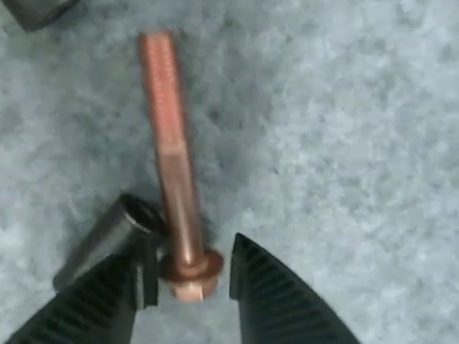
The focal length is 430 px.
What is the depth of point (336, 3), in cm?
11.5
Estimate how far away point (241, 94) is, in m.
0.124
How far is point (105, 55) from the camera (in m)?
0.121
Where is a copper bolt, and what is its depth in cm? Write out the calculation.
Location: (171, 138)
Opposite edges: (168, 31), (195, 300)
Size in pixels = √((195 - 168)² + (300 - 31)²) = 270 px
Actual size ≈ 7.6 cm
Depth = focal length × actual size / size in pixels = 430 × 7.6 / 270 = 12.1 cm
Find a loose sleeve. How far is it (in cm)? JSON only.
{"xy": [103, 240], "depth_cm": 11.9}
